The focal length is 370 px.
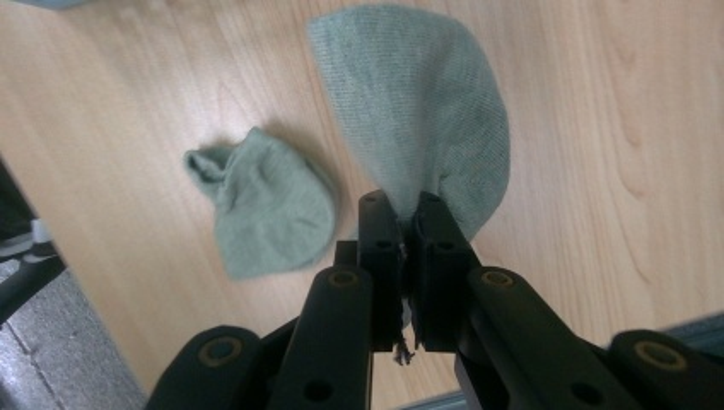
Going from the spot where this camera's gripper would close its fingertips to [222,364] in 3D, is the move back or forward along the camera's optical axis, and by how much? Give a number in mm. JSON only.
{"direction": "back", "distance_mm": 58}

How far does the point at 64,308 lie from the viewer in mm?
889

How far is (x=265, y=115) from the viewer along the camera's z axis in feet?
0.67

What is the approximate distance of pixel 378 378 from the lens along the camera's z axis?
26.4 cm

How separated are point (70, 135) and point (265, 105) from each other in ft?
0.35

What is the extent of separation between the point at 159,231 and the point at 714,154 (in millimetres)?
349

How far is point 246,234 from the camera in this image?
0.21m

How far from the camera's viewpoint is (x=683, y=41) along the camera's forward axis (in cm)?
21.2

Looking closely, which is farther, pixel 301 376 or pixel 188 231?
pixel 188 231

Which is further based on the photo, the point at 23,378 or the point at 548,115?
the point at 23,378

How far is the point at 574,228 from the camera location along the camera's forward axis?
0.795 feet

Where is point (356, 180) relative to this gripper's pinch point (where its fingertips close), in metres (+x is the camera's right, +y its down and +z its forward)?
(-0.012, -0.021, 0.108)

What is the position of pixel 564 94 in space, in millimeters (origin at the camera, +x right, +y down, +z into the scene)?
(118, -64, 215)

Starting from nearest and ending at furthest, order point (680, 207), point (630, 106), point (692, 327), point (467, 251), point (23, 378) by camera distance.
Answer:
point (467, 251) < point (630, 106) < point (680, 207) < point (692, 327) < point (23, 378)

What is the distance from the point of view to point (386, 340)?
3.22 inches

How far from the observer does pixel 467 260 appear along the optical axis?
0.256ft

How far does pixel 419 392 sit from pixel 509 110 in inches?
8.07

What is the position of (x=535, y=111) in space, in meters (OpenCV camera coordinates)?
(0.102, -0.054, 0.217)

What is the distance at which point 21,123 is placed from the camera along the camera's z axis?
0.20 metres

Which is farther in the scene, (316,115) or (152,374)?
(152,374)

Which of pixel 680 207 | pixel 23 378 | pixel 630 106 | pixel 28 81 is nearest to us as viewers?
pixel 28 81

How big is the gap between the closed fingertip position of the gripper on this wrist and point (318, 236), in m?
0.10

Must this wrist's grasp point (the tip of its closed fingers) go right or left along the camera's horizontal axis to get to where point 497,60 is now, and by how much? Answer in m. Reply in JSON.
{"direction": "right", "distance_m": 0.067}

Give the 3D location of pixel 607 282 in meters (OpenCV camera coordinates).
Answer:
(0.171, 0.055, 0.257)

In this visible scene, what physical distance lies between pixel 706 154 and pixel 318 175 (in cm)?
24.6

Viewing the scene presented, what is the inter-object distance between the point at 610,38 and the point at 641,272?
0.523 ft

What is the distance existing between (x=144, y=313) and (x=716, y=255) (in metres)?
0.39
